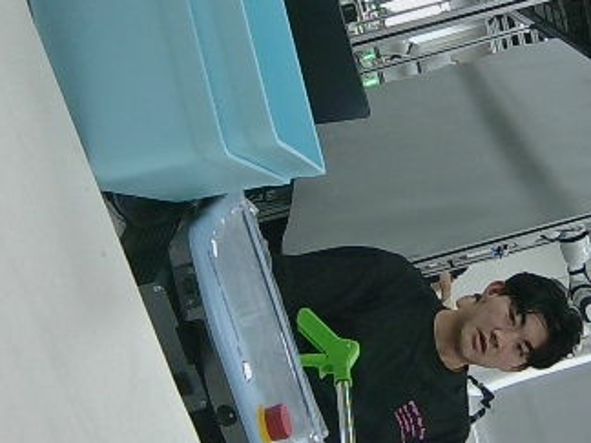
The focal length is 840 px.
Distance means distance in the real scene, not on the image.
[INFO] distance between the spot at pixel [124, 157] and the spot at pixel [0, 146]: 11 cm.
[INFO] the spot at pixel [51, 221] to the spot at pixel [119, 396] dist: 11 cm.
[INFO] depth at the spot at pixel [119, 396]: 51 cm.
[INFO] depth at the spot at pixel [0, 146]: 44 cm.
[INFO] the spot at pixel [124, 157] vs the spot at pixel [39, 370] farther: The spot at pixel [124, 157].
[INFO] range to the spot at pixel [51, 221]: 48 cm.
